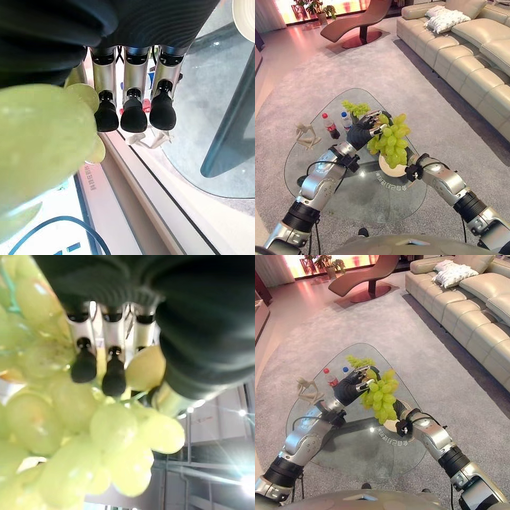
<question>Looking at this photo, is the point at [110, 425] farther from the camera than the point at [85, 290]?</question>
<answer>yes</answer>
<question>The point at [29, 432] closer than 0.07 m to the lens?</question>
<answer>no</answer>
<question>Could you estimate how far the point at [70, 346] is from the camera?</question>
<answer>0.106 m</answer>
